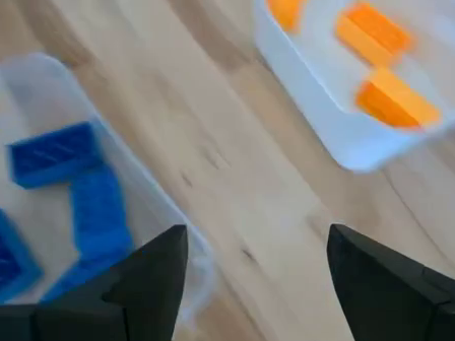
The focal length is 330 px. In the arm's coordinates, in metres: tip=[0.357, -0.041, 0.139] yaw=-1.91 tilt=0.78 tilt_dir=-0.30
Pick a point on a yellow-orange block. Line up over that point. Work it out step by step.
Yellow-orange block: pixel (369, 32)
Going straight down, the gripper lands at: (250, 287)
Offset right in the picture ≈ 0.110 m
Offset up in the picture ≈ 0.213 m
Picture right, in the arm's axes = (cos(yaw), sin(yaw)) = (cos(-1.91), sin(-1.91)) = (-0.333, -0.943)
Picture up, in the arm's axes = (-sin(yaw), cos(yaw)) = (0.943, -0.333)
Move = offset right · picture right + offset up · picture up = 0.110 · (-0.333, -0.943) + 0.213 · (0.943, -0.333) = (0.164, -0.175) m
Goal = tip + move = (0.357, -0.041) + (0.164, -0.175) = (0.521, -0.216) m
Distance to move = √(0.164² + (-0.175)²) = 0.240 m
Lined up to begin with (within 0.02 m)? 0.240 ≥ 0.02, so no
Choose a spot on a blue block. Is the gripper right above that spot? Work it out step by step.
Blue block: pixel (3, 268)
Going straight down, the gripper lands at: (250, 287)
Offset right in the picture ≈ -0.165 m
Offset up in the picture ≈ 0.008 m
Picture right, in the arm's axes = (cos(yaw), sin(yaw)) = (cos(-1.91), sin(-1.91)) = (-0.333, -0.943)
Picture up, in the arm's axes = (-sin(yaw), cos(yaw)) = (0.943, -0.333)
Move = offset right · picture right + offset up · picture up = -0.165 · (-0.333, -0.943) + 0.008 · (0.943, -0.333) = (0.062, 0.153) m
Goal = tip + move = (0.357, -0.041) + (0.062, 0.153) = (0.419, 0.112) m
Distance to move = √(0.062² + 0.153²) = 0.165 m
Lined up (within 0.02 m)? 0.165 ≥ 0.02, so no
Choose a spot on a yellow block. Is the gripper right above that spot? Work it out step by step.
Yellow block: pixel (289, 14)
Going straight down, the gripper lands at: (250, 287)
Offset right in the picture ≈ 0.039 m
Offset up in the picture ≈ 0.229 m
Picture right, in the arm's axes = (cos(yaw), sin(yaw)) = (cos(-1.91), sin(-1.91)) = (-0.333, -0.943)
Picture up, in the arm's axes = (-sin(yaw), cos(yaw)) = (0.943, -0.333)
Move = offset right · picture right + offset up · picture up = 0.039 · (-0.333, -0.943) + 0.229 · (0.943, -0.333) = (0.203, -0.113) m
Goal = tip + move = (0.357, -0.041) + (0.203, -0.113) = (0.560, -0.154) m
Distance to move = √(0.203² + (-0.113)²) = 0.232 m
Lined up (within 0.02 m)? 0.232 ≥ 0.02, so no
